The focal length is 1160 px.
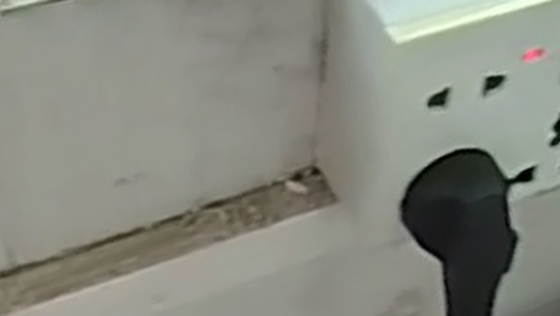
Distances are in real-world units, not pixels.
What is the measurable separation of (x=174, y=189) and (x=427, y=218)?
0.257 ft

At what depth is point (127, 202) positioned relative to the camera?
0.351m

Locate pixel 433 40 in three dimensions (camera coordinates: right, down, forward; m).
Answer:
(0.040, -0.031, 0.302)

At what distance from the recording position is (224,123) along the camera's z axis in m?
0.348

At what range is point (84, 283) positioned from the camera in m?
0.346

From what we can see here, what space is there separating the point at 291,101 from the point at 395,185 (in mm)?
43

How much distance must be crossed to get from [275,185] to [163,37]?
8.1 cm

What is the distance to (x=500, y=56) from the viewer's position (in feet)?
1.041

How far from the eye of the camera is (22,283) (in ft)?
1.130

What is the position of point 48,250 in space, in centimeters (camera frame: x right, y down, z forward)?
(-7.0, 2.8, 35.0)

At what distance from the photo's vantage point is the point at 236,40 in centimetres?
32.3

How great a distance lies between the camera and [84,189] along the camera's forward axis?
0.341 meters

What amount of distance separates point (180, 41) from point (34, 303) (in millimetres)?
90

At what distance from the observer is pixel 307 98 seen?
0.356m

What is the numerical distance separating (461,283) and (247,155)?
76mm

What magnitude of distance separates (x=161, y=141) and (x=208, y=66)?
3.0cm

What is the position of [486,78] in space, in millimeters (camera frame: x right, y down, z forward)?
(56, -22, 319)

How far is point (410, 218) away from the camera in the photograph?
341mm
